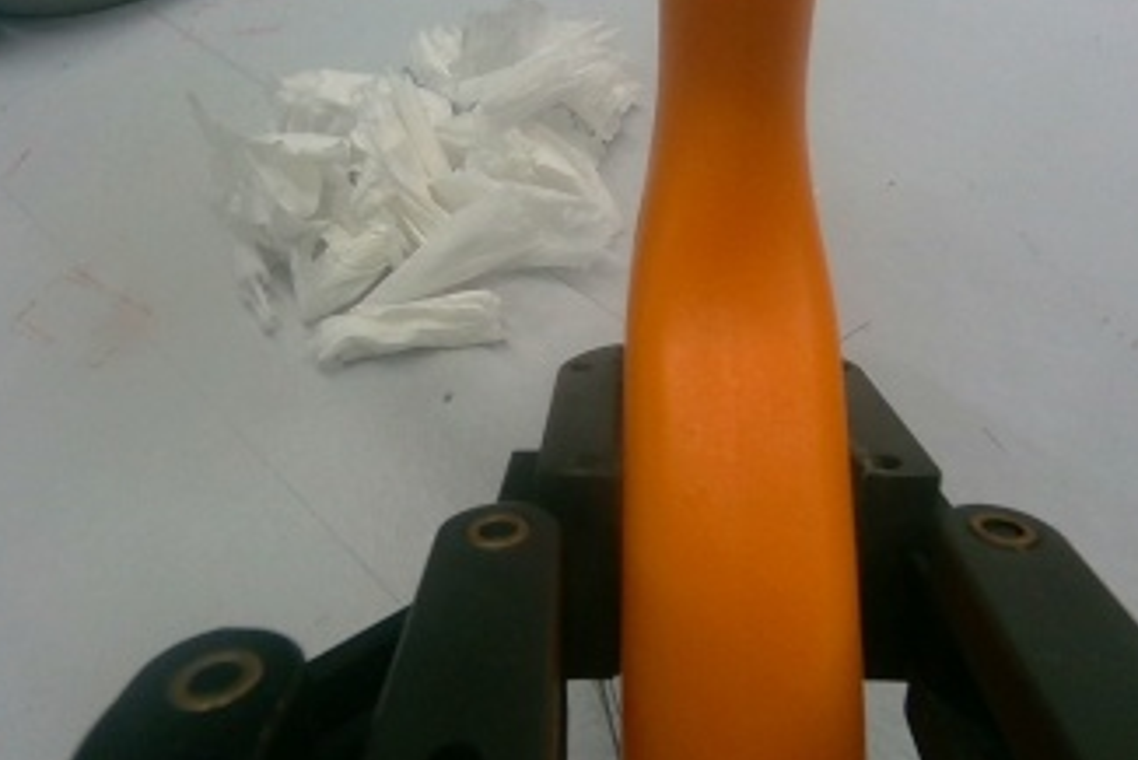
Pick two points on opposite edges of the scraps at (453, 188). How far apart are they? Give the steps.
Physical span ≈ 12.7 cm
Edge pixels: (235, 261), (617, 134)
Apparent span = √((617 − 235)² + (261 − 134)²) = 403 px
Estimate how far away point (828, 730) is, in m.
0.067
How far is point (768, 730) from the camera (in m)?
0.066
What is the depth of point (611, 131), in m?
0.243
